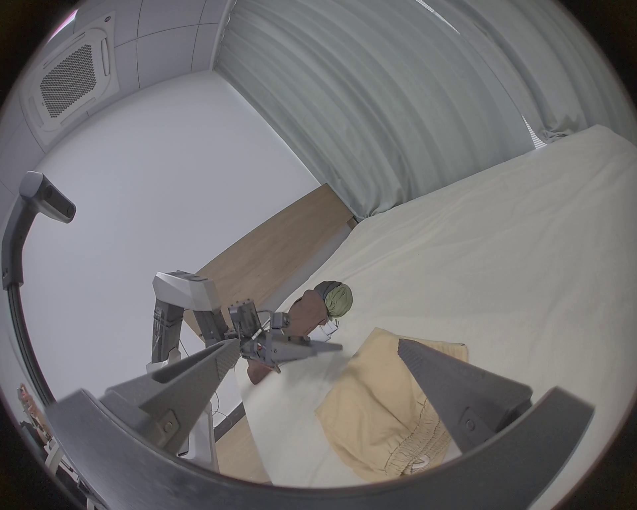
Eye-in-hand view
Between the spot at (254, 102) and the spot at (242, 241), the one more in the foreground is the spot at (242, 241).
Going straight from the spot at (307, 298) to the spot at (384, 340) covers 437mm.
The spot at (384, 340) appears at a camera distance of 325mm.
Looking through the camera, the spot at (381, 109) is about 841mm away.
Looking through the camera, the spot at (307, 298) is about 721mm away.
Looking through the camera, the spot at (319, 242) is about 1325mm away.
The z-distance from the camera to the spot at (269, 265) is 1101mm.
